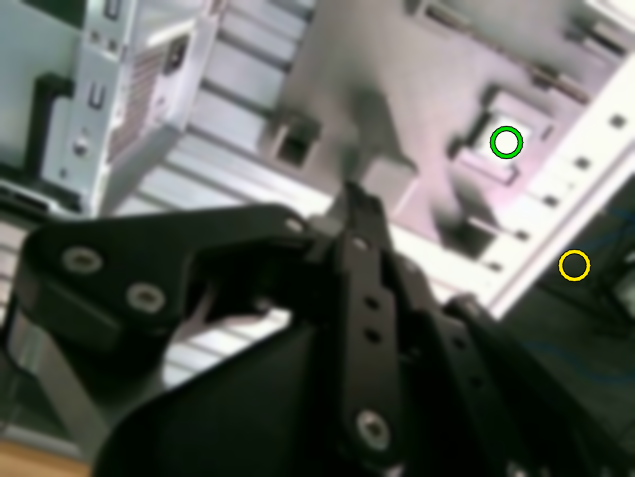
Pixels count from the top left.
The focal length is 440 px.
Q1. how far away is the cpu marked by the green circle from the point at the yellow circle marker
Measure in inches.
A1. 49 inches or so.

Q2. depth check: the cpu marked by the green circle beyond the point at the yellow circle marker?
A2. no

